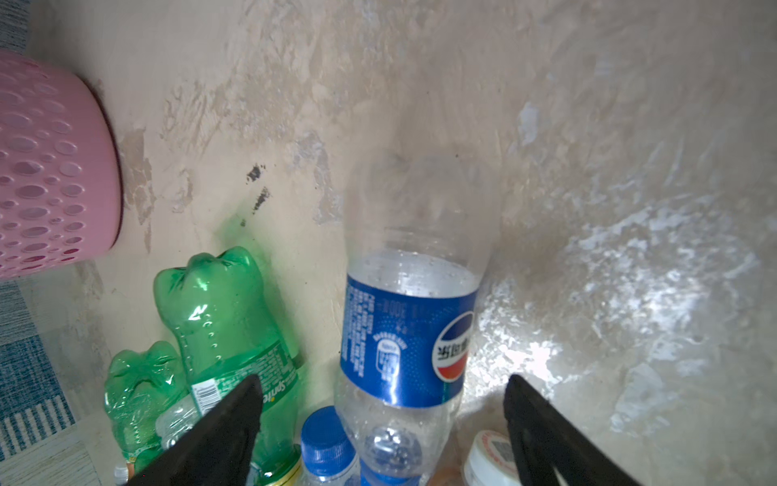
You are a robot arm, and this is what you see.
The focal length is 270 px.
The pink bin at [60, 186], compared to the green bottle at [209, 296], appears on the left side in the image.
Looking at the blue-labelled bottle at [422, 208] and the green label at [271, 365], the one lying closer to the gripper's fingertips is the blue-labelled bottle.
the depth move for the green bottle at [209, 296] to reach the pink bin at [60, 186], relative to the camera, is farther
